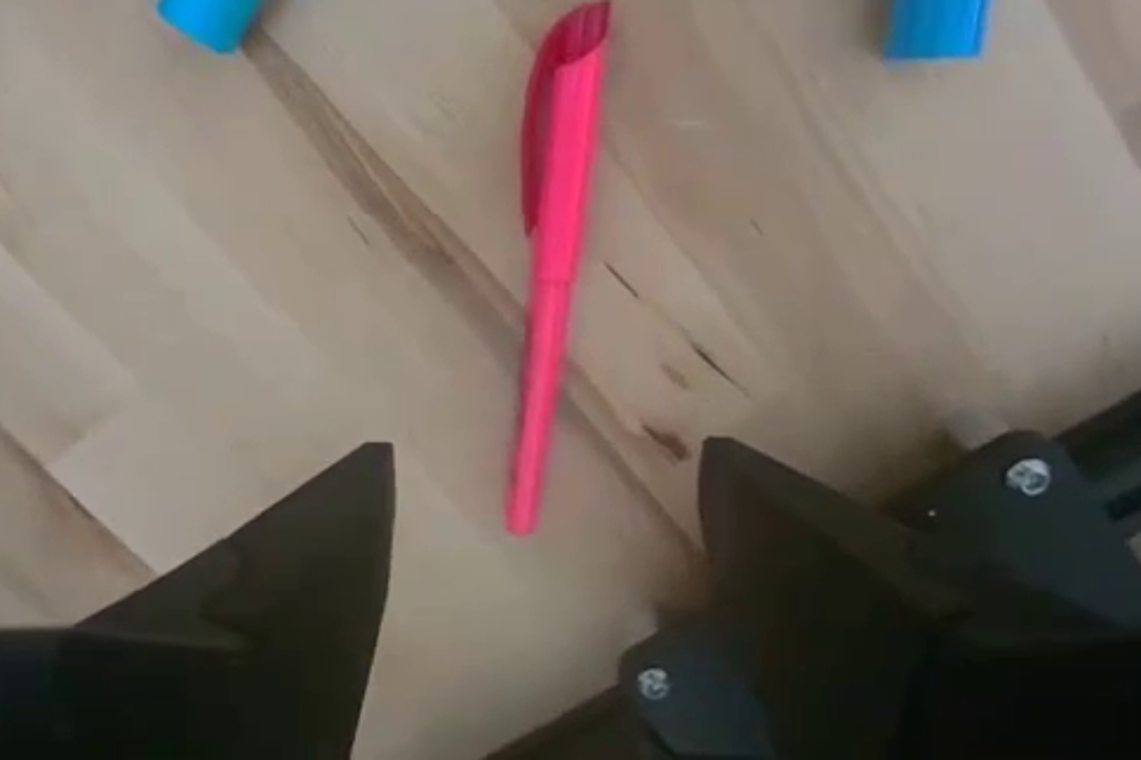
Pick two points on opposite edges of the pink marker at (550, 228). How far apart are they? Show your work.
Actual size ~ 13.7 cm
Endpoints: (520, 535), (572, 11)
Size in pixels = sqrt((572 - 520)**2 + (535 - 11)**2) = 527 px
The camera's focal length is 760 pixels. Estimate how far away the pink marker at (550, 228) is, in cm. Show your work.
Depth = focal length * actual size / size in pixels = 760 * 13.7 / 527 = 19.8 cm
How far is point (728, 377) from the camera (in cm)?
20.2
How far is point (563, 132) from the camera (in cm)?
17.3
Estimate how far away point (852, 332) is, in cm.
19.5
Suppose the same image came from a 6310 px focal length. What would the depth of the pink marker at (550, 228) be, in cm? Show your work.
Depth = focal length * actual size / size in pixels = 6310 * 13.7 / 527 = 164.0 cm
